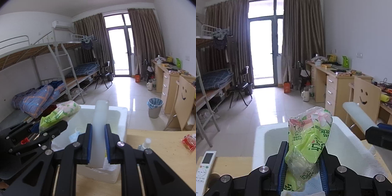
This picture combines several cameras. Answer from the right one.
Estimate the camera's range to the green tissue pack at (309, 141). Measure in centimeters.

9.3 cm

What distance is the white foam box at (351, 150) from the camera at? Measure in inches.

7.4 in

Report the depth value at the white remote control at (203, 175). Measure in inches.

10.0 in

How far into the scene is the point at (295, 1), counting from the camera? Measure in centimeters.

276.2 cm

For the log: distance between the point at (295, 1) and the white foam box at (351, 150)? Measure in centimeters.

373.4 cm

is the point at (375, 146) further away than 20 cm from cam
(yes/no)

no

